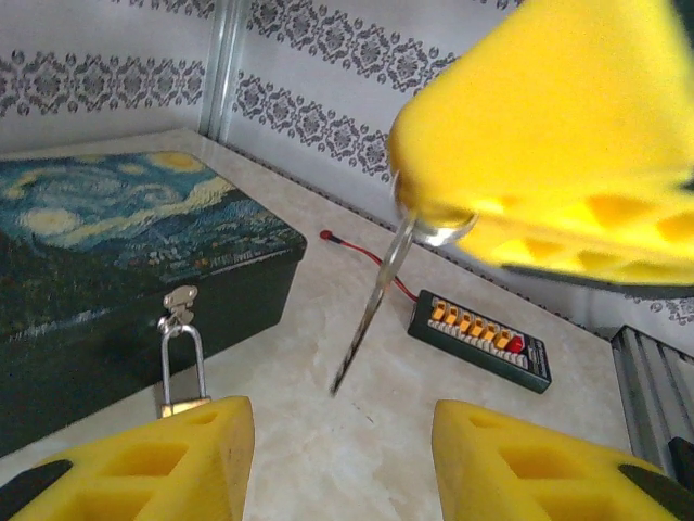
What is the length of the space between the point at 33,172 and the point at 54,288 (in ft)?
0.440

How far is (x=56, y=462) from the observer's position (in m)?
0.064

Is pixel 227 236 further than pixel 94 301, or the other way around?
pixel 227 236

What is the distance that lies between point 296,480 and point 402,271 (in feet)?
1.014

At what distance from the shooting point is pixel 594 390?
17.43 inches

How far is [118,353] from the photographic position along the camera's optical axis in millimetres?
245

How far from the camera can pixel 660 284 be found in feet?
0.262

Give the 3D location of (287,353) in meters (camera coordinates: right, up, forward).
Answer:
(-0.043, -0.074, 0.355)

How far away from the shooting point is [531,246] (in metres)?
0.076

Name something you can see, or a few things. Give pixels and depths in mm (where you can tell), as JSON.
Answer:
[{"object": "red wire", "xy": [358, 246]}, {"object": "box", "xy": [108, 239], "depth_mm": 267}, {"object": "padlock", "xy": [183, 375], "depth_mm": 304}, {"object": "table", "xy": [282, 358], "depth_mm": 348}, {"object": "key", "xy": [370, 309]}]

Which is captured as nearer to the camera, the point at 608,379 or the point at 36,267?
the point at 36,267

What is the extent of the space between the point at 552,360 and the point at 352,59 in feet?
1.608

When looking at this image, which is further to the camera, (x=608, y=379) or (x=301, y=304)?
(x=608, y=379)

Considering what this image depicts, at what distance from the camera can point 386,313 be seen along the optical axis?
1.459ft

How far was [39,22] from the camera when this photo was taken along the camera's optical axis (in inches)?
18.12

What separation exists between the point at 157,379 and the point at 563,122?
29.6 centimetres

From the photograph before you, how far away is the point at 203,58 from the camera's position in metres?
0.687

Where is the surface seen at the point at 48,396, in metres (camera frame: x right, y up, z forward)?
(-0.154, -0.070, 0.223)
